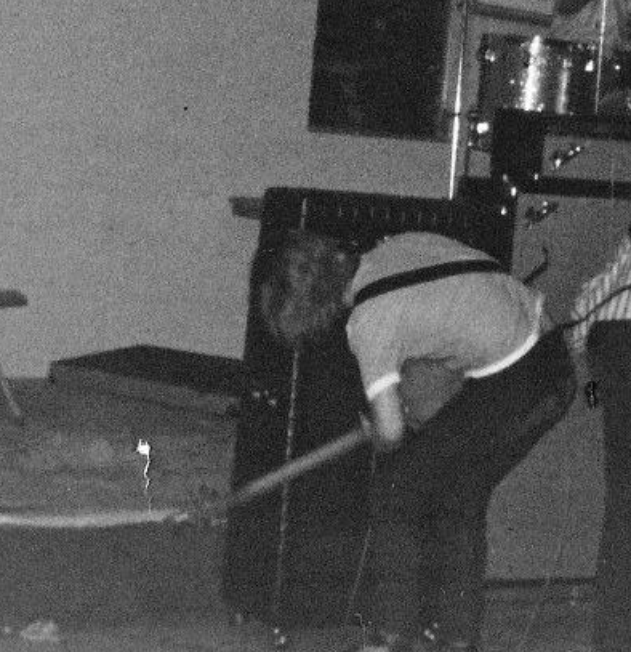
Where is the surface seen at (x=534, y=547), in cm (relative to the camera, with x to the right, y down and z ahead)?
(68, 68, 658)

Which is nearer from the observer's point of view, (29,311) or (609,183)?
(609,183)

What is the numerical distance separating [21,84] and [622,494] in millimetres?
3395

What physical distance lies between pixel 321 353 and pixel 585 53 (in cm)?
193

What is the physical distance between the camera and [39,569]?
6130 mm

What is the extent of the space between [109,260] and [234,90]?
86 cm

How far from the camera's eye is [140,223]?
852cm

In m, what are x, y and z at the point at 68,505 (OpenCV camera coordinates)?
(-0.72, 0.52, 6.25)

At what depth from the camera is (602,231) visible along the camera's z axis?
636 cm

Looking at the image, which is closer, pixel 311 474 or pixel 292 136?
pixel 311 474

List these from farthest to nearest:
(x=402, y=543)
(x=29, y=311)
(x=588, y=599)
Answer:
(x=29, y=311) > (x=588, y=599) > (x=402, y=543)

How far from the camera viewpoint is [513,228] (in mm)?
6283

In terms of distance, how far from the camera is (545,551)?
6603mm

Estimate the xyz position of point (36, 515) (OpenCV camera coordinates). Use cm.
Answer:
(-79, 53, 609)

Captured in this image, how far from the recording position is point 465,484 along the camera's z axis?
5694 mm

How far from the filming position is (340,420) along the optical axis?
20.0 ft

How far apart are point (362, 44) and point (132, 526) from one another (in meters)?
3.29

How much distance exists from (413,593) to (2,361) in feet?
9.66

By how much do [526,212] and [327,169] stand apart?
2.71 metres

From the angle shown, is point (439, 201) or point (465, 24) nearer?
point (439, 201)

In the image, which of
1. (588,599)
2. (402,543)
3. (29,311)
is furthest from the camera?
(29,311)

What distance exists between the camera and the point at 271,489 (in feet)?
20.0

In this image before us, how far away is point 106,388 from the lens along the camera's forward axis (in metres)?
7.96
